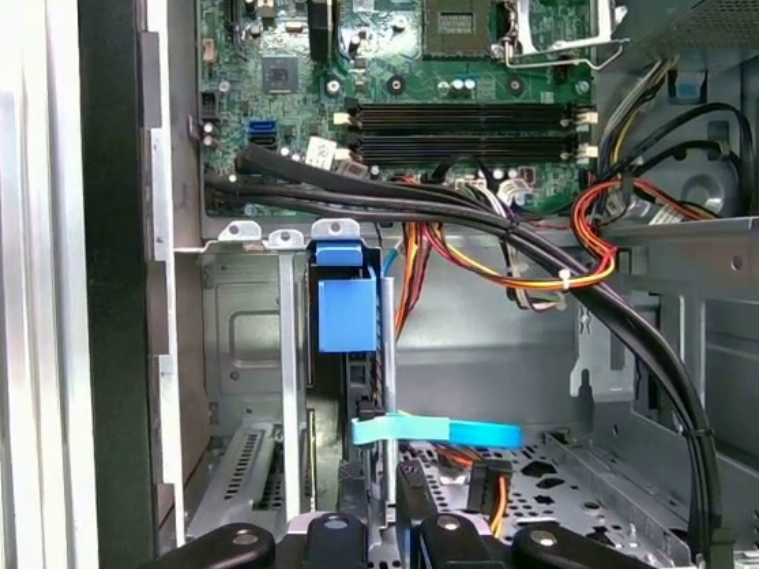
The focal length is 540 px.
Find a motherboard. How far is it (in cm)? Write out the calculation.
Location: (352, 51)
Opposite edges: (200, 75), (590, 75)
Span in the image = 590 - 200 = 390 px
Actual span ≈ 24.3 cm
Depth = focal length · actual span / span in the image = 540 · 24.3 / 390 = 33.6 cm
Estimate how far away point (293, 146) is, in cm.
33.0
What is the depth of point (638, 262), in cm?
29.8
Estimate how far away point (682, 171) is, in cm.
35.5
